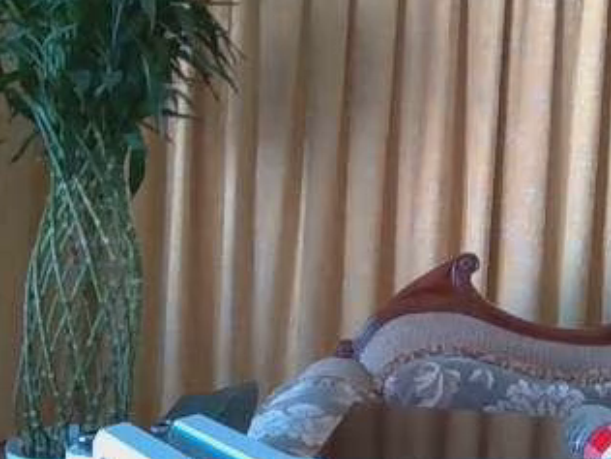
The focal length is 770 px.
**Question:** what depth is the bottle seen at 608,438 at
(in m) Leave out the unit.
**Answer:** 0.63

**Question:** what depth is point 573,43 at
(in m) Leave out the unit.
**Answer:** 2.43

**Question:** what depth is point 528,244 at
(in m) Leave out the unit.
**Answer:** 2.47

**Question:** what depth is point 306,318 at
(in m) Leave out the unit.
**Answer:** 2.71

